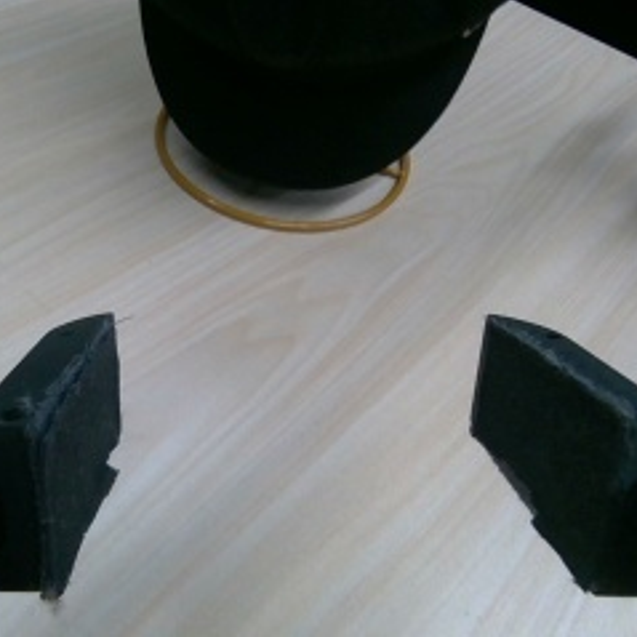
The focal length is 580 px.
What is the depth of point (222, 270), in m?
0.294
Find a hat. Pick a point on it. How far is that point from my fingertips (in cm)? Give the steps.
Where the fingertips would meet: pixel (300, 350), depth ≈ 11.2 cm
Hat: pixel (307, 83), depth ≈ 25.1 cm
Ahead = object depth − fingertip depth = 25.1 − 11.2 = 13.9 cm
Right of the fingertips ≈ 1.7 cm
Down from the fingertips ≈ -10.8 cm
Distance = √(ahead² + right² + down²) = √(13.9² + 1.7² + (-10.8)²) = 17.7 cm
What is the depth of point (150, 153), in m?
0.345
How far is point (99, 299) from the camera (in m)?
0.273
